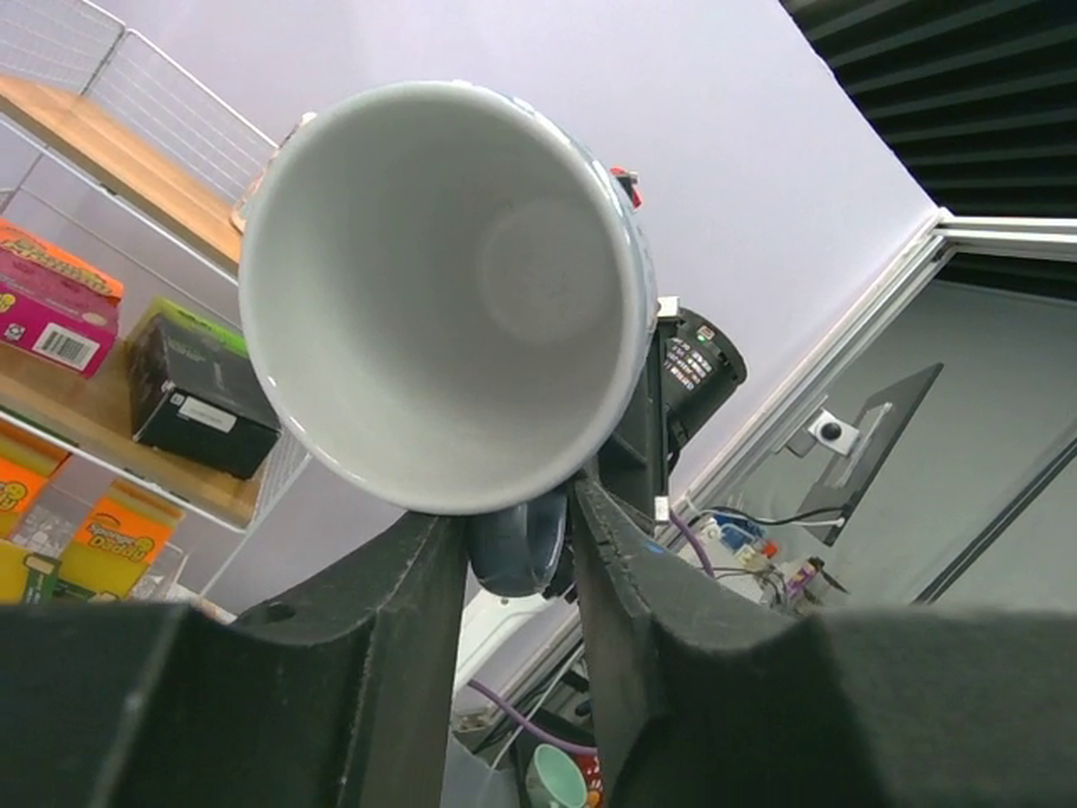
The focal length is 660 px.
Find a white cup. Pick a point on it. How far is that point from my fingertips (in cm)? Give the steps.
Where the fingertips would meet: at (519, 490), depth ≈ 14.9 cm
White cup: at (446, 278), depth ≈ 14.5 cm
Ahead = object depth − fingertip depth = 14.5 − 14.9 = -0.4 cm
Right of the fingertips ≈ -1.6 cm
Down from the fingertips ≈ -4.7 cm
Straight-line distance = √(ahead² + right² + down²) = √((-0.4)² + (-1.6)² + (-4.7)²) = 5.0 cm
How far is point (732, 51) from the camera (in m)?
0.72
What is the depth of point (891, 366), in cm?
345.8
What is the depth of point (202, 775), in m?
0.04
